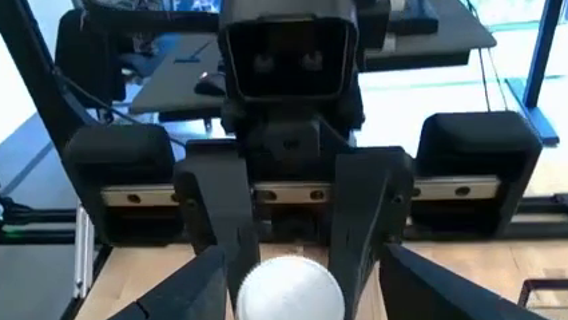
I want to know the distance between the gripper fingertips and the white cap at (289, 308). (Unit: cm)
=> 1.3 centimetres, roughly.
